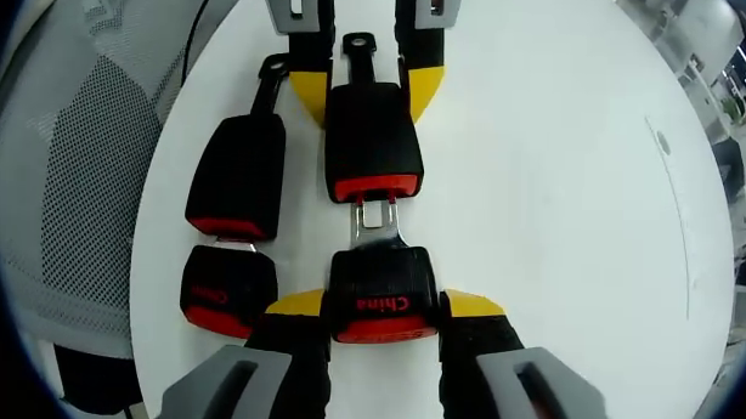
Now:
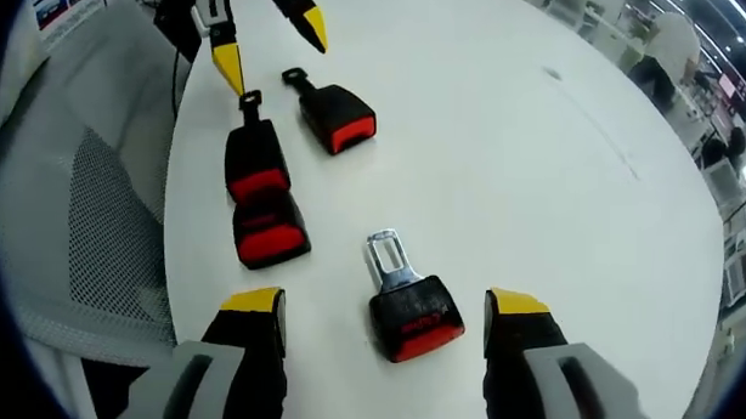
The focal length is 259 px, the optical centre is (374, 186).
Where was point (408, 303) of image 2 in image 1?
moved
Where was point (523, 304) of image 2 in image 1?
on the gripper
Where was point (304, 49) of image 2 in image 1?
[385, 4]
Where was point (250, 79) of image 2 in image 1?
hidden
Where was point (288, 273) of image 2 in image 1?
hidden
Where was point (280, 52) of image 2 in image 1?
[351, 1]
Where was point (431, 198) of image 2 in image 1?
hidden
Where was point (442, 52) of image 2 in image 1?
[565, 69]
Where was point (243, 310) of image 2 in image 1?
on the gripper
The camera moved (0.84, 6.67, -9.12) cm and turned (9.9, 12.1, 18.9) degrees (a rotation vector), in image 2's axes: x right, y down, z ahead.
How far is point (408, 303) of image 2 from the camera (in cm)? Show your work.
In image 1: it moved, so can't triangulate
Depth ≈ 14.2 cm
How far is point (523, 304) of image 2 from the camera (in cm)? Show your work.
In image 1: it moves with the camera, so can't triangulate
Depth ≈ 8.0 cm
